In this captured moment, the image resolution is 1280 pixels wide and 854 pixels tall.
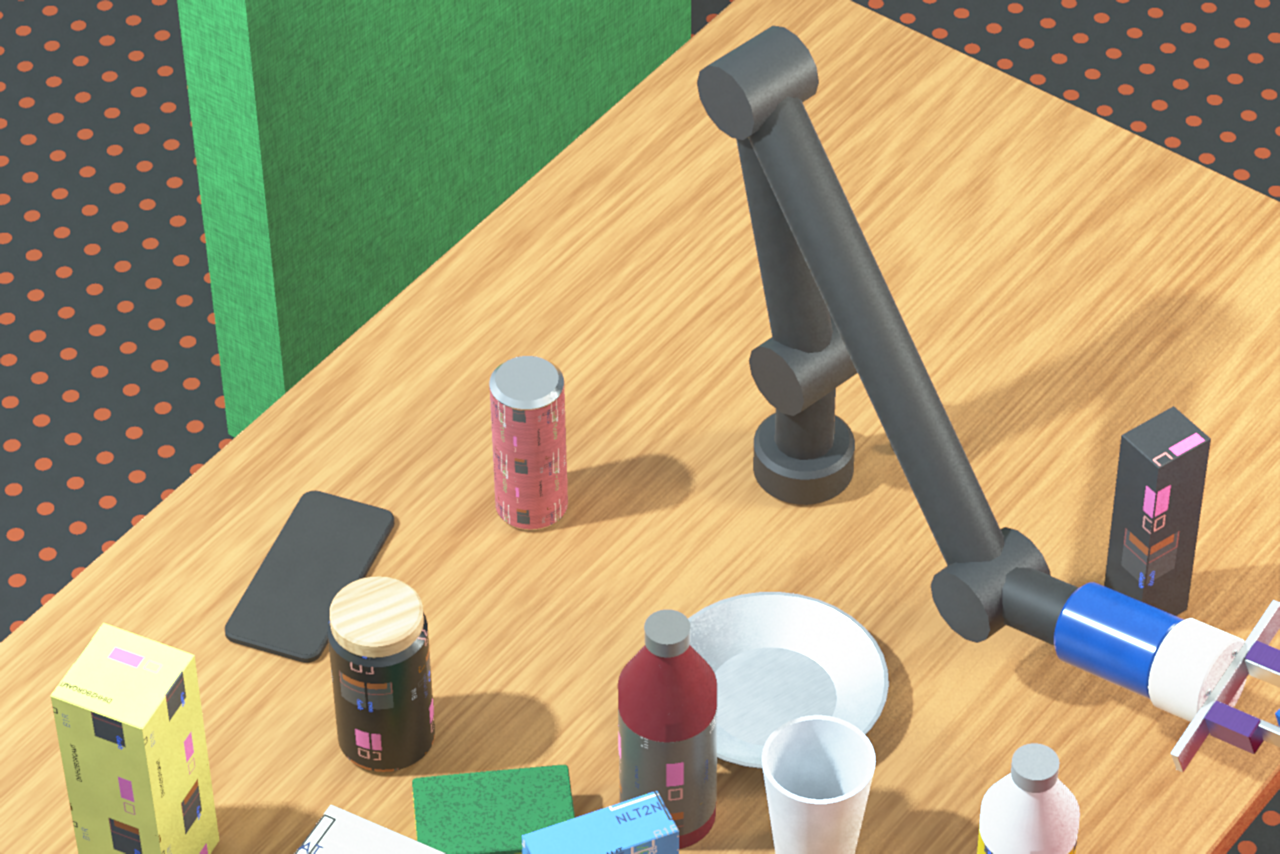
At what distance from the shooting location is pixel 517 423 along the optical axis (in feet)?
9.187

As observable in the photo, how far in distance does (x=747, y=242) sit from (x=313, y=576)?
1.564 feet

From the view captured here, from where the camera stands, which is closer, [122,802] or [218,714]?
[122,802]

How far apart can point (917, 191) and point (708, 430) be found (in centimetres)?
31.1

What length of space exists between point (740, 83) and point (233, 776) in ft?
1.931

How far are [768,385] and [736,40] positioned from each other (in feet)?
1.688

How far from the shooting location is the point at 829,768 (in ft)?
8.706

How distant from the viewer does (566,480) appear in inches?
113.12

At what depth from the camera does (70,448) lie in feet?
13.845

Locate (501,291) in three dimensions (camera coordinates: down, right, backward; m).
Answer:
(-0.105, -0.107, -3.059)

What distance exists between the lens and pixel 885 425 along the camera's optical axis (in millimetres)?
2711

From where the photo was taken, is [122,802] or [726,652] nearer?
[122,802]

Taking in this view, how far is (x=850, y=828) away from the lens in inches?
103.01

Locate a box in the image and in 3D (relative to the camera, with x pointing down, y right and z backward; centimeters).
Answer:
[1157,511], at (5.8, 35.4, -271.5)

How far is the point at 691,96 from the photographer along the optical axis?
3215mm

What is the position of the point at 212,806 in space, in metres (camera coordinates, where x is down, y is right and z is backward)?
(0.254, -0.287, -2.657)

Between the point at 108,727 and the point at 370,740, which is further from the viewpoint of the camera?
the point at 370,740

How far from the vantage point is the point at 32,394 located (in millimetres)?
4276
